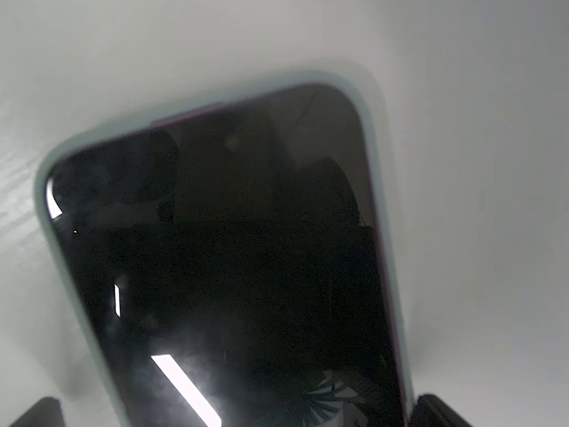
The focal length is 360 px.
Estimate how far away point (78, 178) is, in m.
0.083
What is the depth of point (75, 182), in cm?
8.3
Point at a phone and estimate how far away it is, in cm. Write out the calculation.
Position in the image: (213, 215)
Edges: (92, 346), (396, 299)
Size in the image = √((396 − 92)² + (346 − 299)²) = 308 px
True size ≈ 8.0 cm
Depth = focal length × true size / size in the image = 360 × 8.0 / 308 = 9.4 cm
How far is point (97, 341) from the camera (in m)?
0.094
